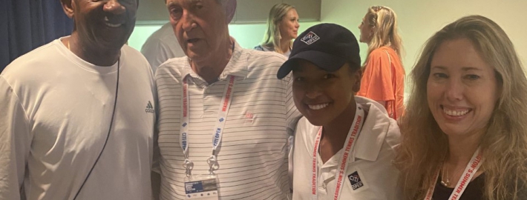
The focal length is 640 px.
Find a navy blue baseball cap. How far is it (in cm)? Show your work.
Position in the image: (323, 49)
Edge pixels: (280, 67), (358, 42)
Apparent size = sqrt((358 - 280)^2 + (67 - 42)^2) = 82 px
Real size ≈ 22.9 cm
Depth = focal length * real size / apparent size = 640 * 22.9 / 82 = 178.7 cm
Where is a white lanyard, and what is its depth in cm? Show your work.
Position in the image: (216, 128)
Edge pixels: (189, 175), (227, 76)
Apparent size = sqrt((227 - 189)^2 + (175 - 76)^2) = 106 px
Real size ≈ 31.4 cm
Depth = focal length * real size / apparent size = 640 * 31.4 / 106 = 189.6 cm
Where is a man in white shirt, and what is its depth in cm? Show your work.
Position in the image: (161, 47)
Edge pixels: (150, 65), (173, 30)
Apparent size = sqrt((173 - 150)^2 + (65 - 30)^2) = 42 px
Real size ≈ 18.2 cm
Depth = focal length * real size / apparent size = 640 * 18.2 / 42 = 277.3 cm
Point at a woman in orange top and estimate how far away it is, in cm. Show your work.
Position in the image: (382, 61)
Edge pixels: (376, 6), (391, 117)
Apparent size = sqrt((391 - 376)^2 + (117 - 6)^2) = 112 px
Real size ≈ 54.7 cm
Depth = focal length * real size / apparent size = 640 * 54.7 / 112 = 312.6 cm
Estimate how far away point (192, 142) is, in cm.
190.8
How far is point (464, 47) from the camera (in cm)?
169.8
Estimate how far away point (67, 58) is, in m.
1.815
